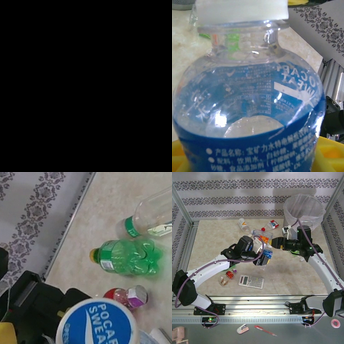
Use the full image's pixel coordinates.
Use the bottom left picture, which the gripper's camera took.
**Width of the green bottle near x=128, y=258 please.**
2.4 in.

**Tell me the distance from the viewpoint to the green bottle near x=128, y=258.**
17.9 in.

